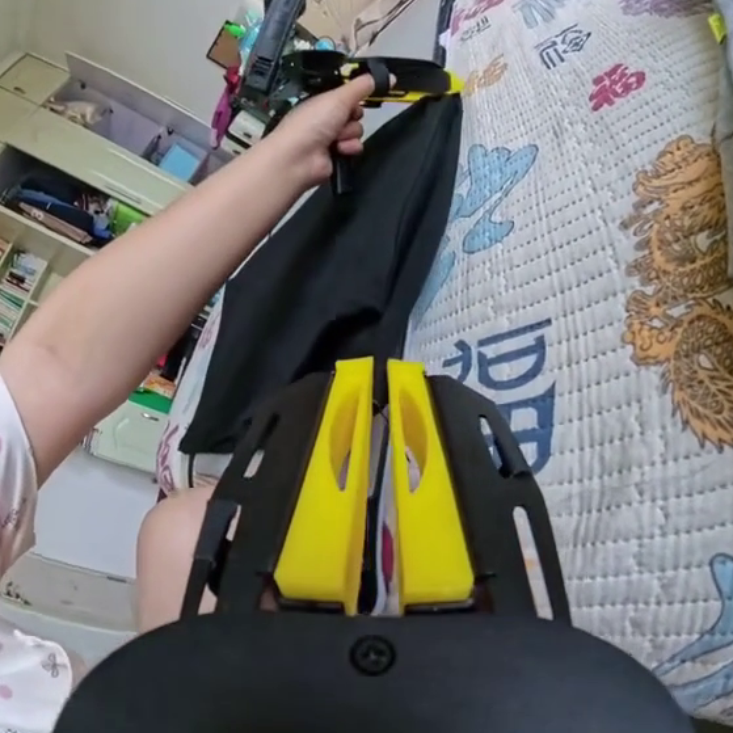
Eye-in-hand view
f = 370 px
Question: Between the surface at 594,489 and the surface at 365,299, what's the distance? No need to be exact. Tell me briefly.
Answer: Around 22 cm.

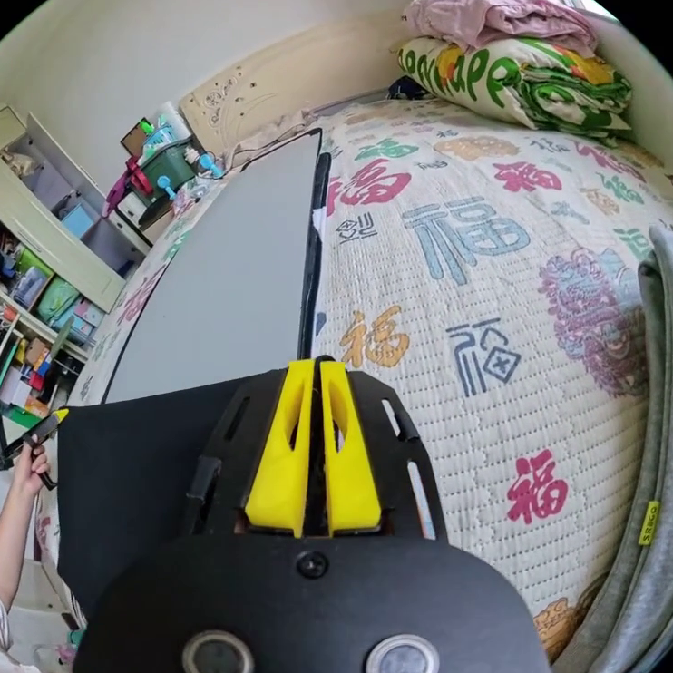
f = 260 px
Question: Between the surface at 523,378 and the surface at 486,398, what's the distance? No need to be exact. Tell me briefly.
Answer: Around 4 cm.

